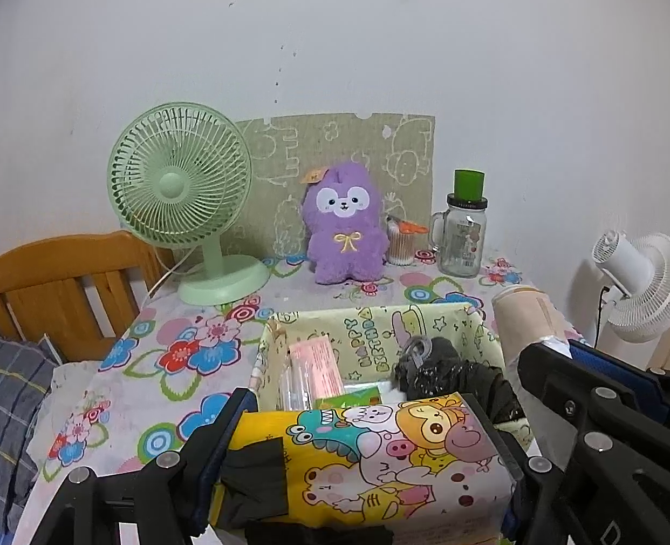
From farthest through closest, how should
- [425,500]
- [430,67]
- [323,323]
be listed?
[430,67], [323,323], [425,500]

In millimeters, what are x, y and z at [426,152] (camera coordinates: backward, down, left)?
(-619, -243, -180)

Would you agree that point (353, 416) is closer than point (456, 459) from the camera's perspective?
No

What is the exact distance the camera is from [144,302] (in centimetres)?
71.6

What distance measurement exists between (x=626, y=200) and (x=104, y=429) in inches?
47.02

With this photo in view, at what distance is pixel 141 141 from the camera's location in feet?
1.220

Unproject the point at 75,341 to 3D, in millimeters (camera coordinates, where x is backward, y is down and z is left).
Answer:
(-729, 173, 757)

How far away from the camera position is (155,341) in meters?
0.439

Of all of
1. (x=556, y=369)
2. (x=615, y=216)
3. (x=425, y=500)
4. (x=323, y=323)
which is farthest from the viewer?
(x=615, y=216)

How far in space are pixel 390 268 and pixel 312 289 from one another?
156 millimetres

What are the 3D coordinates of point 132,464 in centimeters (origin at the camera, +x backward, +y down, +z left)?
(-24.7, 18.5, 20.8)

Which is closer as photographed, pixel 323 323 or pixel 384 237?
pixel 323 323

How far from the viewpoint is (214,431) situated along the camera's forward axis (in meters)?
0.084

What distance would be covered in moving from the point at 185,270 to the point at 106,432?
42.9cm

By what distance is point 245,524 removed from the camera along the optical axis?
0.056m

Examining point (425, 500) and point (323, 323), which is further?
point (323, 323)

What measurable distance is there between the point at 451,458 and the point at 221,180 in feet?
1.425

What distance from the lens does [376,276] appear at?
1.869 ft

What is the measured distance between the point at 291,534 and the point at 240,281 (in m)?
0.524

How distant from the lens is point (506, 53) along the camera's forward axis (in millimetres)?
517

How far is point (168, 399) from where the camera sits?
333 millimetres

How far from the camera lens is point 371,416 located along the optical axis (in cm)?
9.2

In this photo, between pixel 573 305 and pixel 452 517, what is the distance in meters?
0.980
